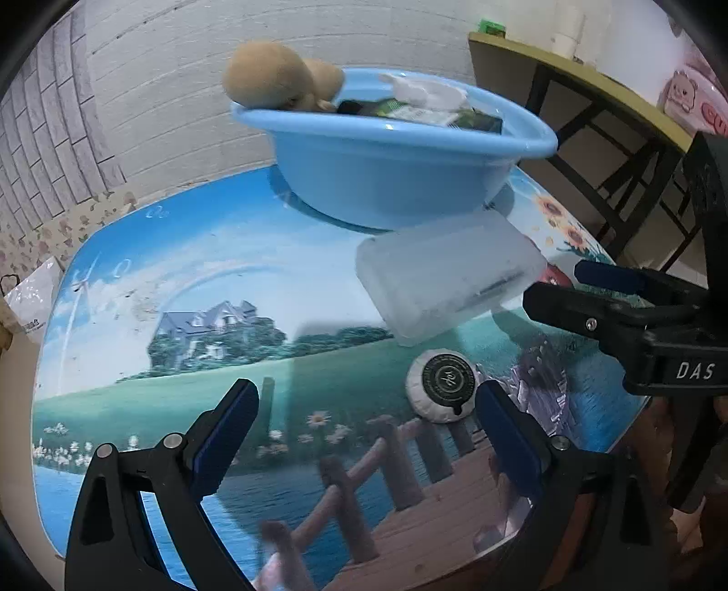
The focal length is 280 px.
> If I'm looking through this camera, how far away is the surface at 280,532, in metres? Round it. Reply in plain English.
The surface at 280,532 lies at roughly 0.09 m from the camera.
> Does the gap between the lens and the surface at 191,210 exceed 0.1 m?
yes
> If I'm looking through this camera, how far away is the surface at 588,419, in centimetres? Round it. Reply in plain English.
In this image, the depth of the surface at 588,419 is roughly 12 cm.
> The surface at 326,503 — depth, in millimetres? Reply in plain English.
The surface at 326,503 has a depth from the camera of 101 mm.
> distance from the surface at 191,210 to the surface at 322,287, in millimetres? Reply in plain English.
Between the surface at 191,210 and the surface at 322,287, the distance is 171 mm.
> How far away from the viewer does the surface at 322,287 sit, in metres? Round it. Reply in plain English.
Seen from the camera, the surface at 322,287 lies at a depth of 0.17 m.
